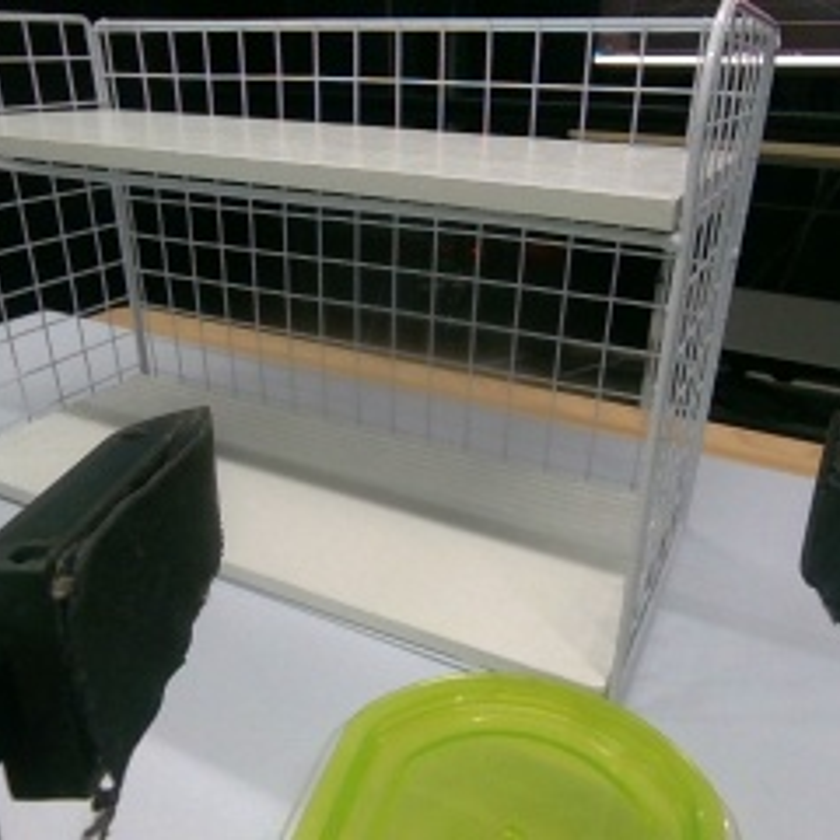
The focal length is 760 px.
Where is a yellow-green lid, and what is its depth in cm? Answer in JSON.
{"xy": [509, 757], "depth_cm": 21.1}
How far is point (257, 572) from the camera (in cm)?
35.6
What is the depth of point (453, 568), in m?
0.359
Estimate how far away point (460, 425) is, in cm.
52.6
